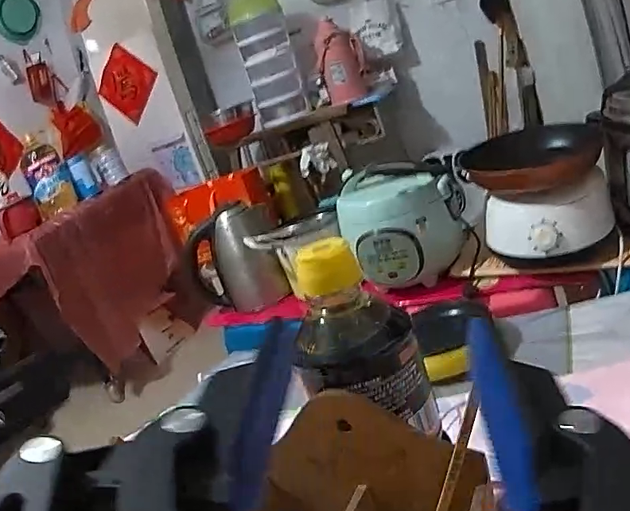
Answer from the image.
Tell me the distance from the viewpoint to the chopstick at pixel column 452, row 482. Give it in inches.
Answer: approximately 8.9 in
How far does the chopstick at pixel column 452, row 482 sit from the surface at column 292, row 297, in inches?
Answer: approximately 32.4 in
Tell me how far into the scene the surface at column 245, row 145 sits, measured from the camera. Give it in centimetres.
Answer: approximately 221.8 cm
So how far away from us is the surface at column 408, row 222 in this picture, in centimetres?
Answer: approximately 79.9 cm
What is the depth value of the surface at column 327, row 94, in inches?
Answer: approximately 80.3 in
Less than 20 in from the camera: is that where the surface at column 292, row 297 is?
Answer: no
